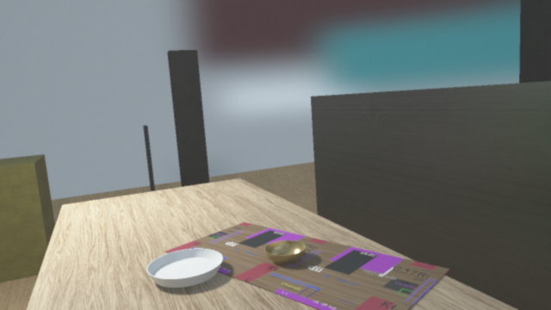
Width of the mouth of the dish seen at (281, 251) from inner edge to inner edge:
7.2 cm
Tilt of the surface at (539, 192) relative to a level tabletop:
90°
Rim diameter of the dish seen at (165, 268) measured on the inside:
12.6 cm
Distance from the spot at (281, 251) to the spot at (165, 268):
21.1 cm
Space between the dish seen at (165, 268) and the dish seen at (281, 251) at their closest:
7.4 cm
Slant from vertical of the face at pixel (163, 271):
89°
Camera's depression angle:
8°
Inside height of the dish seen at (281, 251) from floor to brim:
2.0 cm
